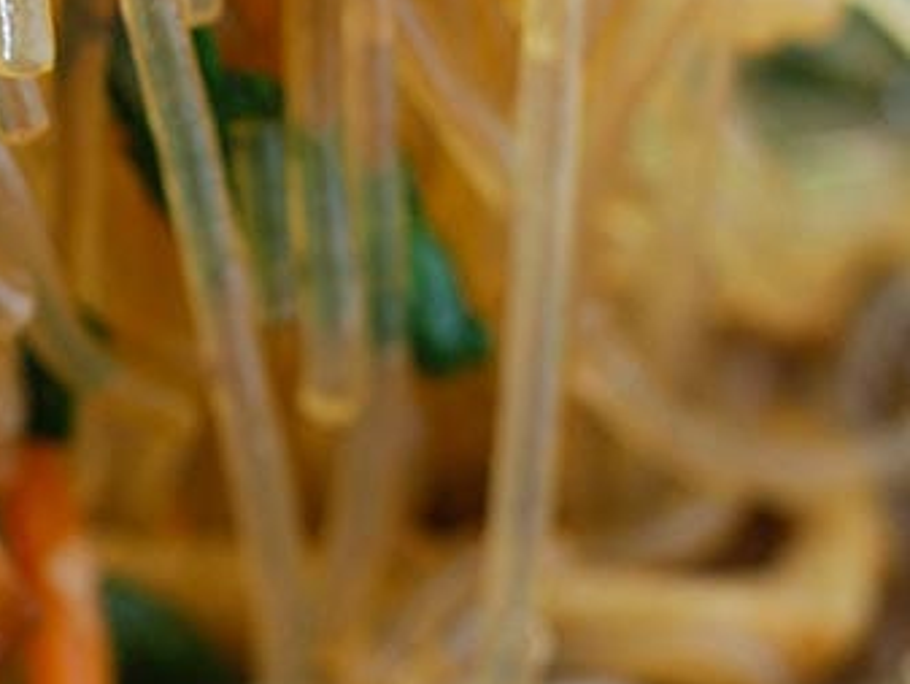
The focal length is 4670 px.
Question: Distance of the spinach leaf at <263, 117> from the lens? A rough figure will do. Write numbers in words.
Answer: two hundred eighty-nine millimetres

